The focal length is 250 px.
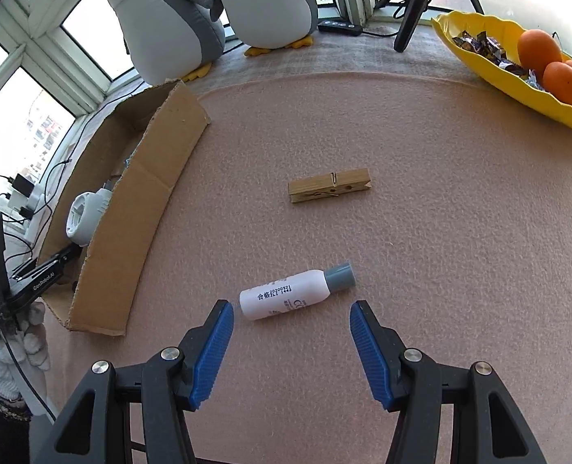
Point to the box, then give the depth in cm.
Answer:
(139, 210), 19.4 cm

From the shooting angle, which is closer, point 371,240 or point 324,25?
point 371,240

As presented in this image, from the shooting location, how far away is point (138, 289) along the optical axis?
0.205 meters

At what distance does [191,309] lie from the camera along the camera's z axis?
7.10 inches

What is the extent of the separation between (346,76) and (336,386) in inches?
11.13

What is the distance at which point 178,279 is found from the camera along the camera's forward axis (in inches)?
7.64

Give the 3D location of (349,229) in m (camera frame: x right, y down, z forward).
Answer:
(0.043, -0.002, 0.167)

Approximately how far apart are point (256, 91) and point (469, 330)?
30.6cm

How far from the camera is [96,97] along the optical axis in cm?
49.7

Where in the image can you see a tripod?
(416,2)

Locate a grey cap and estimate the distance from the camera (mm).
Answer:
(340,278), 142 mm

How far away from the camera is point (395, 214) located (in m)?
0.161

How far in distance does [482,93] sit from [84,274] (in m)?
0.403

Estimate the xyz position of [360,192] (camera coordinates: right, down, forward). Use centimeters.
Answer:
(5.3, -2.8, 17.5)

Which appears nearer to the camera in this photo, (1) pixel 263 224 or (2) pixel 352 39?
(1) pixel 263 224

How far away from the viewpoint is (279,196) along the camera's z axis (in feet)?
0.636

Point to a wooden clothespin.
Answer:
(329, 190)

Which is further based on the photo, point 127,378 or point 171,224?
point 171,224

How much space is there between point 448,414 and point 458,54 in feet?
0.996

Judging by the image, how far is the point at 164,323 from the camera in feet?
0.601

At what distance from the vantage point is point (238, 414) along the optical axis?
139mm
